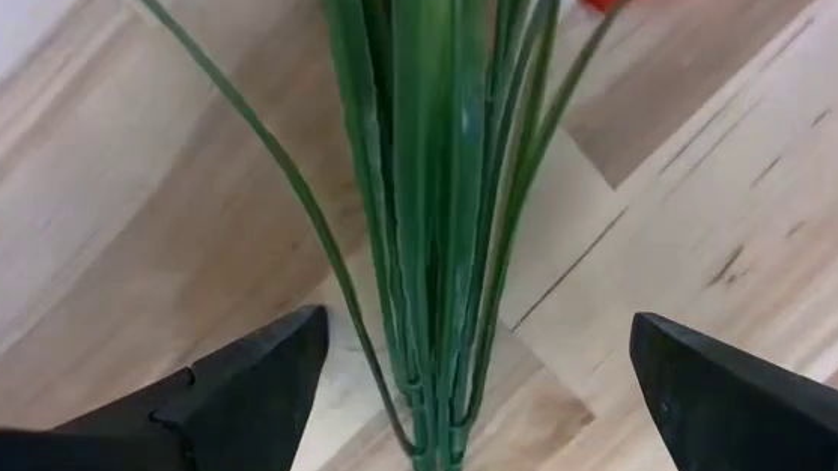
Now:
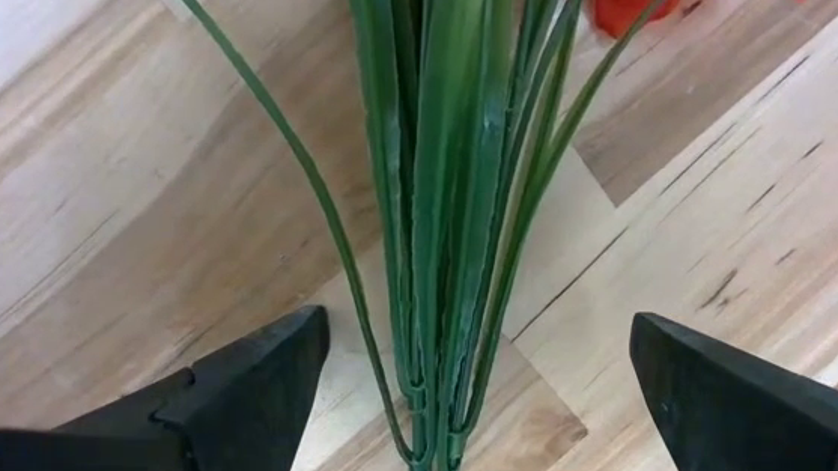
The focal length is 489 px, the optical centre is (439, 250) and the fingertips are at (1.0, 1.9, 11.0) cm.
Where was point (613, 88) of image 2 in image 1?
[605, 64]
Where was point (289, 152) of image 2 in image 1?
[268, 155]
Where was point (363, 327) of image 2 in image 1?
[357, 327]
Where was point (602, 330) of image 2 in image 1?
[605, 314]
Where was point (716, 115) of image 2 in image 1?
[716, 87]
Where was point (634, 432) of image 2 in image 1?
[641, 417]
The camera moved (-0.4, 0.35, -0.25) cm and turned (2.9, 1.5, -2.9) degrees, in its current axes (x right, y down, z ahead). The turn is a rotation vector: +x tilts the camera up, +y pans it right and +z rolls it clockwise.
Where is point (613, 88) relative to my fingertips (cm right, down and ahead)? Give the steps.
Match in image 1: (605, 64)
Lens distortion: small, but the point shifts too little to triangulate reliably
Depth ≈ 10.1 cm
Right of the camera = (x - centre x) * depth / focal length = (613 - 439) * 10.1 / 489 = 3.6 cm
Down from the camera = (y - centre y) * depth / focal length = (88 - 250) * 10.1 / 489 = -3.3 cm
From the fingertips = (right, down, depth) - fingertips = (3.6, -3.3, 10.1) - (1.0, 1.9, 11.0) = (2.6, -5.2, -0.9) cm
Would the fingertips close on that exact spot? no
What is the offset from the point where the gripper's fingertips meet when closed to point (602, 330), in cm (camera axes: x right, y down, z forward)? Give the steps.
Match in image 1: (605, 314)
Lens distortion: small
With the camera's turn undone = (605, 314) rotated by (-2.9, -1.5, 2.9) degrees = (588, 347)
Shift in y = 347 - 330 = 17 px
Pixels from centre = 347 - 250 = 97 px
Depth = (focal length * move down - pixels from centre * move ahead) / shift = (489 * 0.35 - 97 * (-0.25)) / 17 = (171.15 - (-24.25)) / 17 = 195.4 / 17 = 11.5 cm
Right of the camera = (x - centre x) * depth / focal length = (602 - 439) * 11.5 / 489 = 3.8 cm
Down from the camera = (y - centre y) * depth / focal length = (330 - 250) * 11.5 / 489 = 1.9 cm
From the fingertips = (right, down, depth) - fingertips = (3.8, 1.9, 11.5) - (1.0, 1.9, 11.0) = (2.8, 0.0, 0.5) cm
Would the fingertips close on that exact spot? maybe
